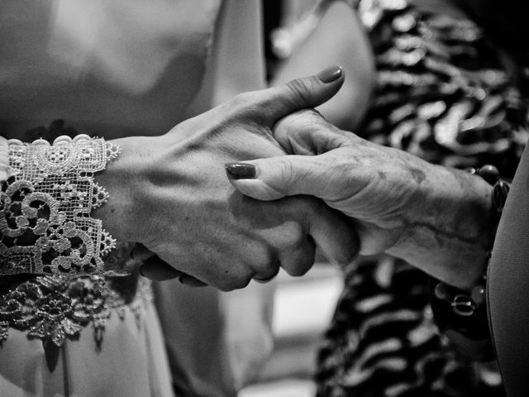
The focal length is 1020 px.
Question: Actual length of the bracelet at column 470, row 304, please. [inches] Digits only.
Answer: 3.9

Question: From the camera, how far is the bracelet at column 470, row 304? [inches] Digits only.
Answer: 21.0

